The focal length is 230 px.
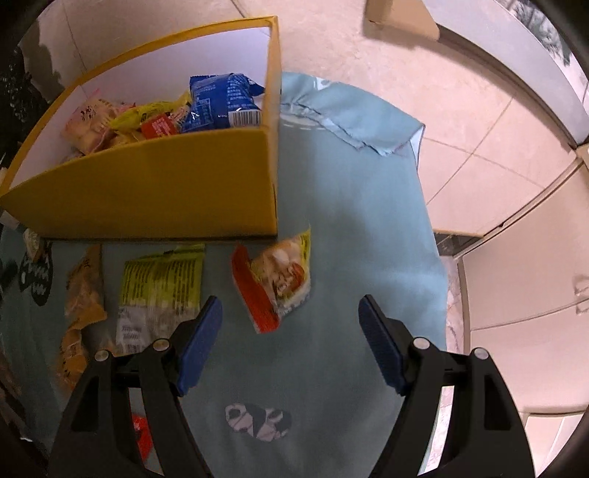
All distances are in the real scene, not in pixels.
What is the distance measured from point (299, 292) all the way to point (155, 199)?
11.1 centimetres

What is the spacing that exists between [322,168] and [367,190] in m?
0.049

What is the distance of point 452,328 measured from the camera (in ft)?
2.682

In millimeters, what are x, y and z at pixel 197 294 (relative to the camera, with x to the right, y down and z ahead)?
(-71, 39, 154)

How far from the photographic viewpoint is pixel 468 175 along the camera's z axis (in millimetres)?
471

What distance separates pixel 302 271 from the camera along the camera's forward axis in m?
0.149

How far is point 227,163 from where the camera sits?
0.097m

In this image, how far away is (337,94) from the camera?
0.246 meters

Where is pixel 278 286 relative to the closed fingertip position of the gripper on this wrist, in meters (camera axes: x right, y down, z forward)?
(-0.010, -0.009, 0.013)

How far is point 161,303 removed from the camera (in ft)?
0.484

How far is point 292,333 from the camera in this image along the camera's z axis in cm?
15.5

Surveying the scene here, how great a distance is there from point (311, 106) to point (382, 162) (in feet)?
0.361

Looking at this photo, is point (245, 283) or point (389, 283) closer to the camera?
point (245, 283)

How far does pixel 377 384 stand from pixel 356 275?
93 millimetres

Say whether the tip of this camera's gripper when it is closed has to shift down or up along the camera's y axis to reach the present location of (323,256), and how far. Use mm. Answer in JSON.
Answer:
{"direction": "up", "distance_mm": 26}

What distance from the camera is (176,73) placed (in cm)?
20.7

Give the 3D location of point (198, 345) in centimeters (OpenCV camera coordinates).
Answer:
(-3.8, 4.1, 7.8)

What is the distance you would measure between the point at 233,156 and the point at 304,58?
282 mm

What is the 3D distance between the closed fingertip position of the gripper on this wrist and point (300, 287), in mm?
21

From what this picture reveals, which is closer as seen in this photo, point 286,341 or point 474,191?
point 286,341

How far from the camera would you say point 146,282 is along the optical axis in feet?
0.497

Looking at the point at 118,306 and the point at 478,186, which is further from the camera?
the point at 478,186

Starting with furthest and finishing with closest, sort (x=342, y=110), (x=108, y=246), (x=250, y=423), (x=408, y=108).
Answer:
1. (x=408, y=108)
2. (x=342, y=110)
3. (x=108, y=246)
4. (x=250, y=423)

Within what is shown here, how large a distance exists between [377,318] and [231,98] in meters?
0.187

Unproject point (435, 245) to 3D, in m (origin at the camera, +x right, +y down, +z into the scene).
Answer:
(0.143, 0.002, 0.195)

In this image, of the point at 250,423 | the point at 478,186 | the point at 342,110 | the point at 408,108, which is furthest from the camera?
the point at 478,186

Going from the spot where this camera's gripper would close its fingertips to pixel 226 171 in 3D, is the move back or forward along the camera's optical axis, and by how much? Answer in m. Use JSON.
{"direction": "back", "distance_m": 0.026}
